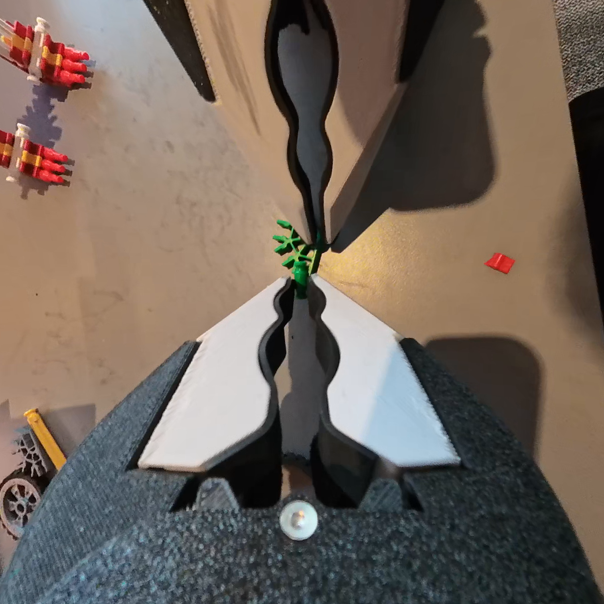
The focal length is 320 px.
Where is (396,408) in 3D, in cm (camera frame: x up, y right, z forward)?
(-2.5, 2.2, 7.4)

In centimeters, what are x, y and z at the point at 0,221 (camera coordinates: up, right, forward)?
(5.2, -19.8, 21.8)

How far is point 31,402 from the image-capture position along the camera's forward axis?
0.687 ft

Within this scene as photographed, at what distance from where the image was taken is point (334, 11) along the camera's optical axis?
8.9 centimetres

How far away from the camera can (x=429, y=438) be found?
0.066 meters

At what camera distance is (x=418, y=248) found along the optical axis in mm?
146

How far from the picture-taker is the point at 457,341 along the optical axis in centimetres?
14.1

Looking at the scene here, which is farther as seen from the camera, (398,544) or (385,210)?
(385,210)

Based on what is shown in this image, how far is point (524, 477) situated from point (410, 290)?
0.315 ft

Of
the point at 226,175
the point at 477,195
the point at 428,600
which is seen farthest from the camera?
the point at 226,175

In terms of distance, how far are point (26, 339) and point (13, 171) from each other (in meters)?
0.102

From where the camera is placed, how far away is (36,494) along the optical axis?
19.9 centimetres

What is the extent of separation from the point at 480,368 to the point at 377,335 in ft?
0.235

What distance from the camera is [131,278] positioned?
18.9cm

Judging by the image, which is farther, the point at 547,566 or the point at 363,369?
the point at 363,369

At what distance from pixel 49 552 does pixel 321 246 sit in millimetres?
134

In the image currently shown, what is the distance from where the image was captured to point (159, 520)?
0.054 m
